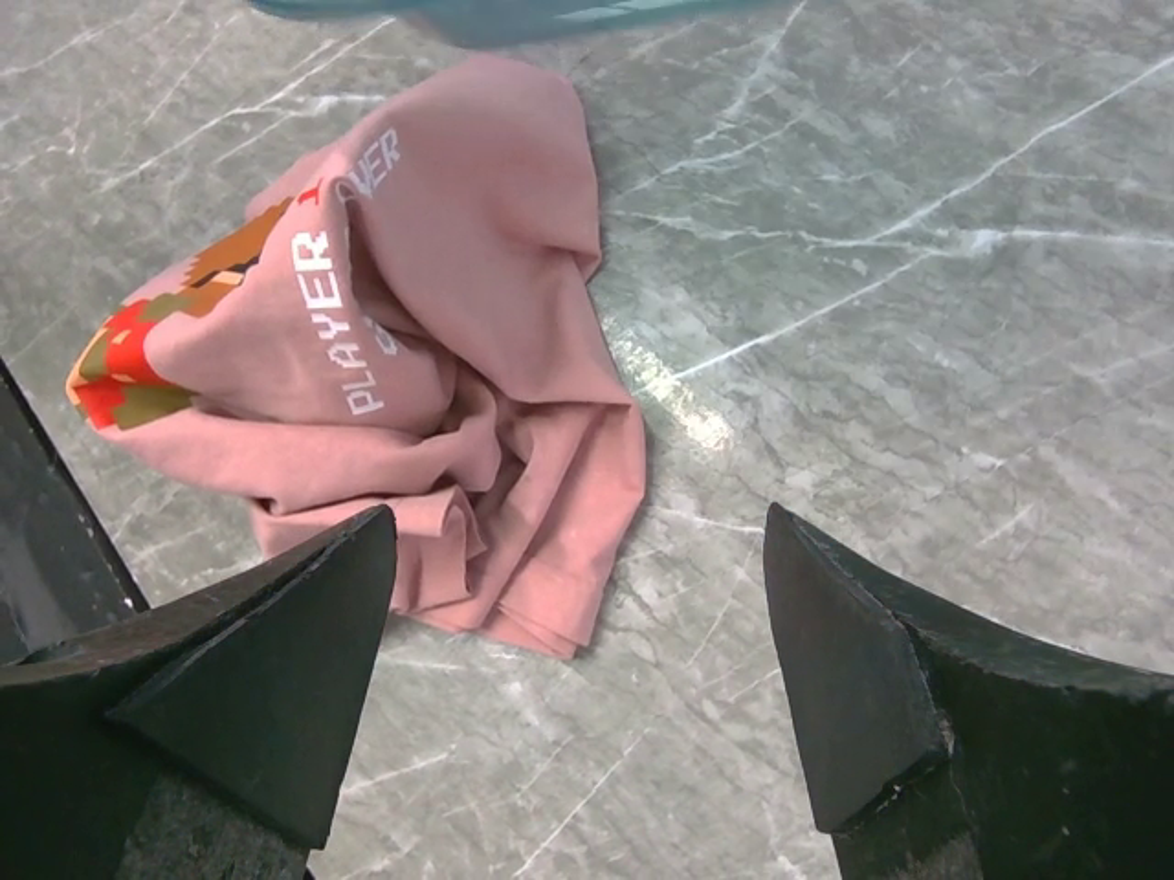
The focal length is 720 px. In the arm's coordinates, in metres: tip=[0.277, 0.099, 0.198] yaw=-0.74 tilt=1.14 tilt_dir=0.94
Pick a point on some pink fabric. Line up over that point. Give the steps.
Pink fabric: at (409, 358)
Where the gripper would land: (687, 578)
Offset right in the picture ~ -0.098 m
Offset up in the picture ~ 0.082 m
Picture right, in the arm's axes = (cos(yaw), sin(yaw)) = (cos(-0.74), sin(-0.74)) = (0.738, -0.674)
Picture up, in the arm's axes = (-sin(yaw), cos(yaw)) = (0.674, 0.738)
Move = offset right * picture right + offset up * picture up = -0.098 * (0.738, -0.674) + 0.082 * (0.674, 0.738) = (-0.017, 0.127) m
Target = tip + move = (0.277, 0.099) + (-0.017, 0.127) = (0.260, 0.226) m
Length of the move = sqrt((-0.017)**2 + 0.127**2) = 0.128 m
Lined up before moving (within 0.02 m)? 0.128 >= 0.02, so no
